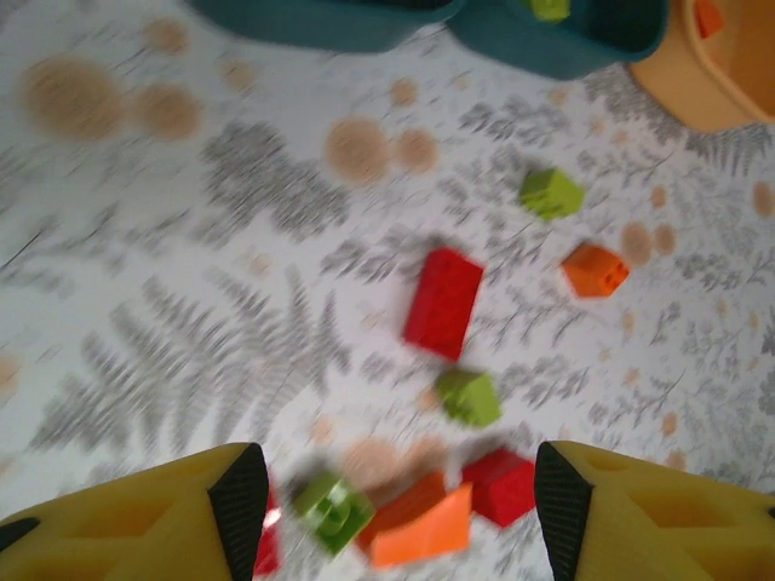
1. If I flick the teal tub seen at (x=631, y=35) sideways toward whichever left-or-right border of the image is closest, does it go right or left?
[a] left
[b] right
[b]
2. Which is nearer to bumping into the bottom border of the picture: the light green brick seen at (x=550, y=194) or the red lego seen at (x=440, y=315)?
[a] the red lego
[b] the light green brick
[a]
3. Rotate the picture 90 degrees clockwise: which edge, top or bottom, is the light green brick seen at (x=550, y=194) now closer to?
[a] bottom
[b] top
[a]
